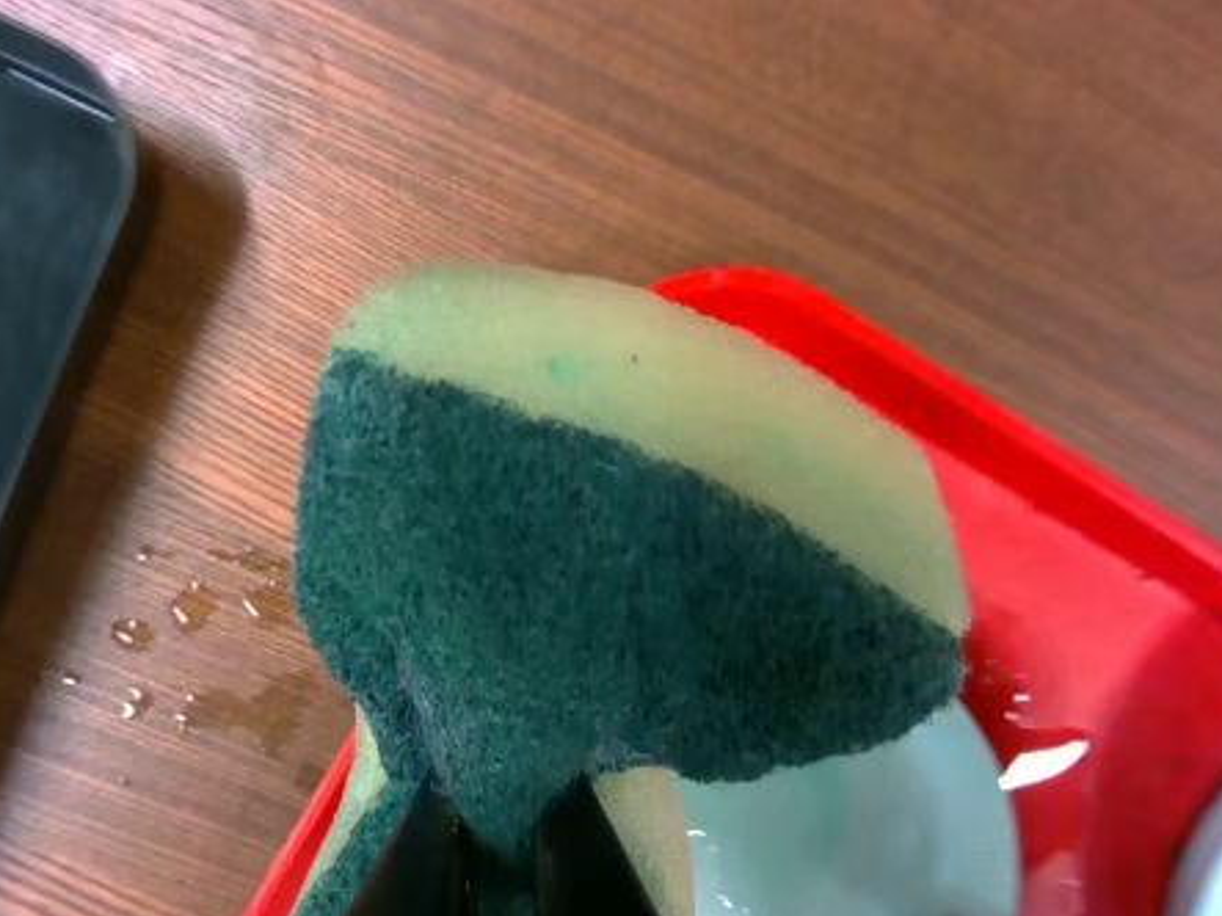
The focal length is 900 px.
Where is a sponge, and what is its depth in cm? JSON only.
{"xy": [633, 594], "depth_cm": 8.1}
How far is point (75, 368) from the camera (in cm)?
23.9
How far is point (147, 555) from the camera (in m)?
0.251
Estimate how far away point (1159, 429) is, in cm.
25.7
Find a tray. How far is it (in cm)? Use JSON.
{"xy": [1154, 655], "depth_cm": 26.6}
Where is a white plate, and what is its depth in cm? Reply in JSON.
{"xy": [853, 851], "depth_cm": 26.8}
